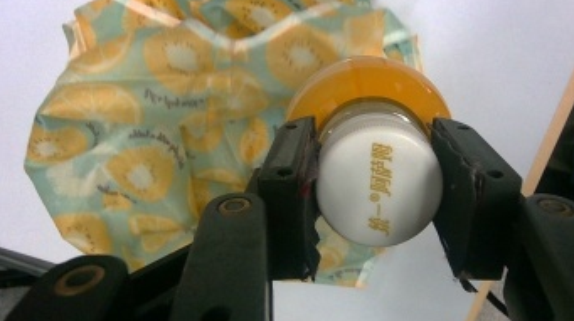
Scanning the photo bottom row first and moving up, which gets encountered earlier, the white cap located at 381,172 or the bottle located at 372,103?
The white cap
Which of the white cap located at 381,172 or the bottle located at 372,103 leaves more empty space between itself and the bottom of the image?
The bottle
